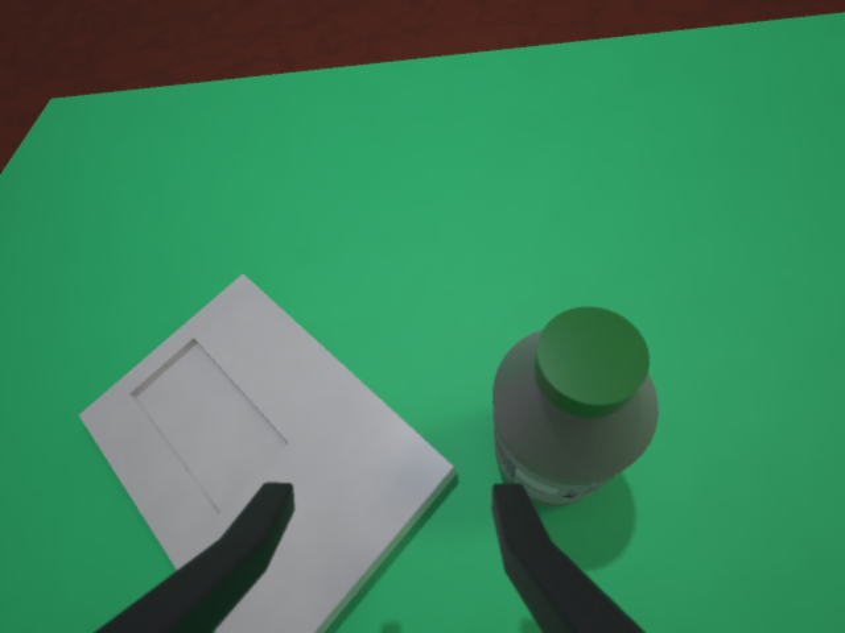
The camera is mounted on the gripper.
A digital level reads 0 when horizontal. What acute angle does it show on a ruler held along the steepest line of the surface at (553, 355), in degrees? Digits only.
0

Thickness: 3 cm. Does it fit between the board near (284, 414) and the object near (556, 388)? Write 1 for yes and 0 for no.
0

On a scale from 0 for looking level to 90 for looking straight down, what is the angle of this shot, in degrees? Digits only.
61

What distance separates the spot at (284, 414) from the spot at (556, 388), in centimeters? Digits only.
17

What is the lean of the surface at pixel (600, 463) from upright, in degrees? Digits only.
31

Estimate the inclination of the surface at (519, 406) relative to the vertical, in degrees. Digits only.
31

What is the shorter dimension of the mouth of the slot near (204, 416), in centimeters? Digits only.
5

